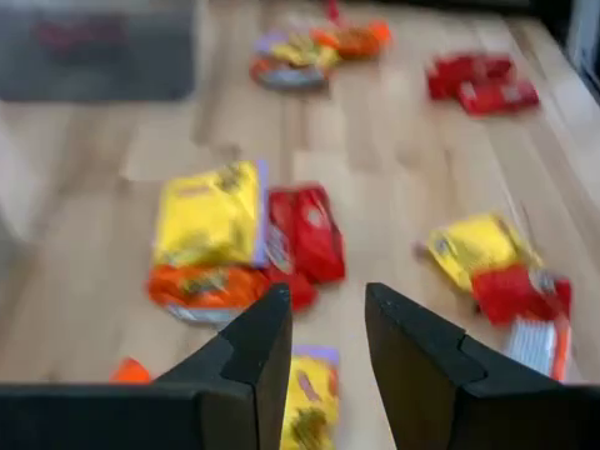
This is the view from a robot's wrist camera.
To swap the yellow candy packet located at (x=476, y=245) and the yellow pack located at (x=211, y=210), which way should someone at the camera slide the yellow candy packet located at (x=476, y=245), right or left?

left

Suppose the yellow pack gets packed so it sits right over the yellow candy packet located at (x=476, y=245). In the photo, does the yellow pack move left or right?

right

